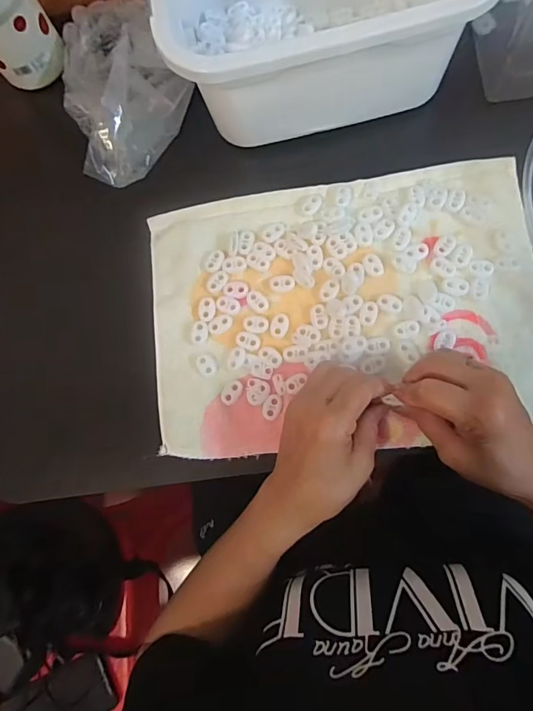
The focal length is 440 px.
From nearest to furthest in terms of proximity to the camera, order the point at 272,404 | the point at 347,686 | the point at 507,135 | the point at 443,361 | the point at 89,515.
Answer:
the point at 443,361
the point at 272,404
the point at 507,135
the point at 347,686
the point at 89,515

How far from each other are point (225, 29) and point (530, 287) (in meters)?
0.363

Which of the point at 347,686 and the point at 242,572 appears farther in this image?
the point at 347,686

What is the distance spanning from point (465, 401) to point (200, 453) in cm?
21.9

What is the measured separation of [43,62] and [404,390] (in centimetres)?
47.2

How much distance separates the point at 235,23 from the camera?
418 millimetres

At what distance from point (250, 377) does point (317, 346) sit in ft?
0.211

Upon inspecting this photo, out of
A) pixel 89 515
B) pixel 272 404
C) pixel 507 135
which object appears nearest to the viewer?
pixel 272 404

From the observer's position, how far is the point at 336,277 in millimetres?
383

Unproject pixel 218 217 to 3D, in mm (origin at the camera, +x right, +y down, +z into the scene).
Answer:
(-45, -130, 414)

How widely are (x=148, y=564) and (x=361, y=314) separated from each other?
0.531 metres

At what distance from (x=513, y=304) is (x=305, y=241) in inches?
7.33

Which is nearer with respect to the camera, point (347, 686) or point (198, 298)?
point (198, 298)

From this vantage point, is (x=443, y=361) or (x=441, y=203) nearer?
(x=443, y=361)

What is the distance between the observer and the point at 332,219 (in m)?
0.391

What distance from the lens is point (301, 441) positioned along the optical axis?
0.308m

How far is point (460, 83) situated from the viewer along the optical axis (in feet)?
1.356

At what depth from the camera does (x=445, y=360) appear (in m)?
0.339

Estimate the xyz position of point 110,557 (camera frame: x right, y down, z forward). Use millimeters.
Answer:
(-227, 295, 649)

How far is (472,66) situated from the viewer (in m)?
0.402

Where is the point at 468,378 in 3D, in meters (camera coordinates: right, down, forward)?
(0.145, 0.017, 0.309)

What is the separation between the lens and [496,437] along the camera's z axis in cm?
28.7

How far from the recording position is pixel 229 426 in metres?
0.377
